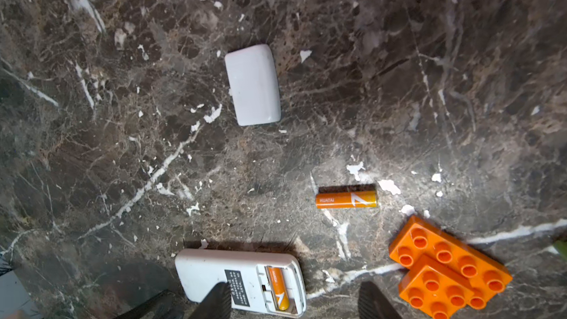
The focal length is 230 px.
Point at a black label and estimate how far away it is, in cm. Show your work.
Location: (239, 300)
Edges: (232, 270), (242, 305)
Apparent size = √((242 − 232)² + (305 − 270)²) = 36 px
Real size ≈ 3.5 cm
Depth = focal length × real size / apparent size = 230 × 3.5 / 36 = 22.4 cm
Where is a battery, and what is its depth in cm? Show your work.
Location: (363, 198)
Edges: (315, 200), (376, 198)
Apparent size = √((376 − 315)² + (200 − 198)²) = 61 px
Real size ≈ 4.1 cm
Depth = focal length × real size / apparent size = 230 × 4.1 / 61 = 15.5 cm
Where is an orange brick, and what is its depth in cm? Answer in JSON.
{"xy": [420, 239], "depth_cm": 14.9}
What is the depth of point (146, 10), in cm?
17.7
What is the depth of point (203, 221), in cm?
22.5
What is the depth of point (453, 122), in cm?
13.4
